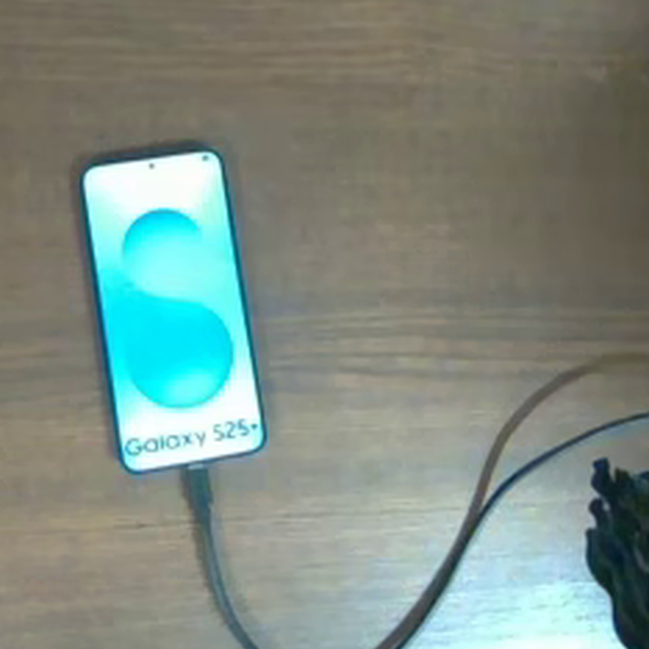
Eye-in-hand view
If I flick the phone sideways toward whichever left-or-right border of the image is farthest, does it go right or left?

right

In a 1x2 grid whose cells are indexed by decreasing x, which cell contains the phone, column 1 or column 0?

column 1

